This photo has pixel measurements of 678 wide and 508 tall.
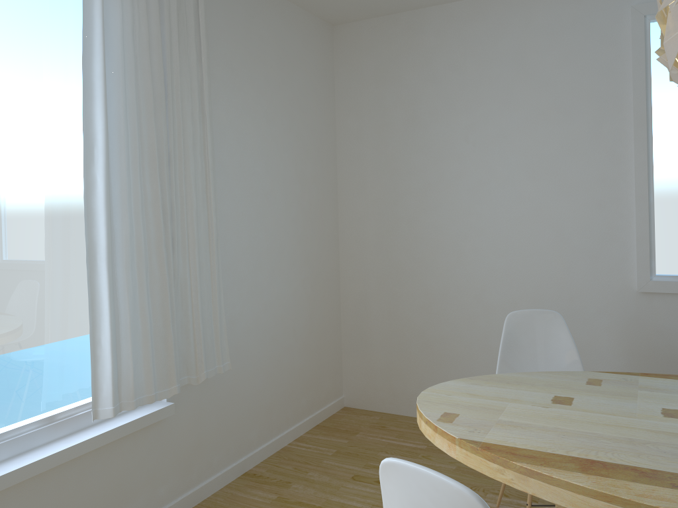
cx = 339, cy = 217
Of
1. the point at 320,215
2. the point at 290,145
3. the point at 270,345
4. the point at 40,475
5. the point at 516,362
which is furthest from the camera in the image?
the point at 320,215

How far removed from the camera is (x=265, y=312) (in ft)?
11.0

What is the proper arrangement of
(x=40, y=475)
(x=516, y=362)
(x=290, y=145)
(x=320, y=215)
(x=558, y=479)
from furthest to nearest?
(x=320, y=215), (x=290, y=145), (x=516, y=362), (x=40, y=475), (x=558, y=479)

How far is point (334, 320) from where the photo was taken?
4.07 meters

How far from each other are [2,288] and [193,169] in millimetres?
953

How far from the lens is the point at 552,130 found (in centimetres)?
347

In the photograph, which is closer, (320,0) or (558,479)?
(558,479)

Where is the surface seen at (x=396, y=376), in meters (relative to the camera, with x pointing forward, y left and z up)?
(3.97, -0.39, -1.08)

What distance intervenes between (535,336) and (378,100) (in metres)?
1.96

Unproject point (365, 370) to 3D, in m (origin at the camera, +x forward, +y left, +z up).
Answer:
(4.08, -0.19, -1.07)

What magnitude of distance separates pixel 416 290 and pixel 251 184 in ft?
4.45

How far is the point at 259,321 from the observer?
3.29 metres

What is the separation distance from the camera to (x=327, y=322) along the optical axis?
157 inches

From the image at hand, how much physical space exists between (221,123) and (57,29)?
92cm

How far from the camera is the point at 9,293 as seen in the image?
2.12 metres

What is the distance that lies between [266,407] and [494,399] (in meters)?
1.70

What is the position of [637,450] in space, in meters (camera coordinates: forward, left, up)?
(1.56, -0.79, -0.62)

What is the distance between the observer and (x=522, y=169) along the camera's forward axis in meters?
3.55

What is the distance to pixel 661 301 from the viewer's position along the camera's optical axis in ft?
10.6

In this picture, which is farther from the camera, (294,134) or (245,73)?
(294,134)

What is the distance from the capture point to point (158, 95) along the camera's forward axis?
2534mm

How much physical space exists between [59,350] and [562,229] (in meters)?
2.71

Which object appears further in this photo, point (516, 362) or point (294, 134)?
point (294, 134)
